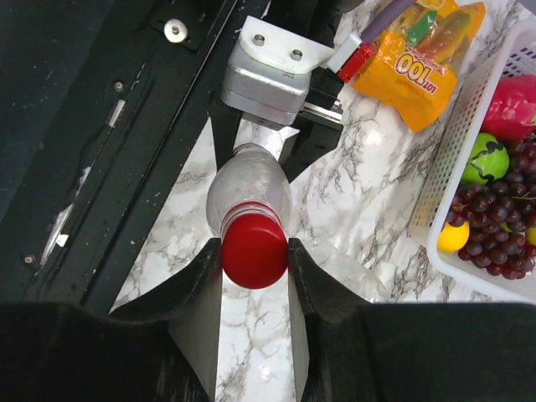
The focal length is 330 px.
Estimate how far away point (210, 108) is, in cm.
21.8
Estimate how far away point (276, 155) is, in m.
0.461
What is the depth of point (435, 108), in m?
0.446
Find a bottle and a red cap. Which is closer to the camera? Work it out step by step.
Bottle: at (248, 200), depth ≈ 18.1 cm
Red cap: at (255, 244), depth ≈ 14.3 cm
Comparison: 14.3 < 18.1
Answer: red cap
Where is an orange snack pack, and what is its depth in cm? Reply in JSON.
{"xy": [410, 73], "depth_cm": 42.6}
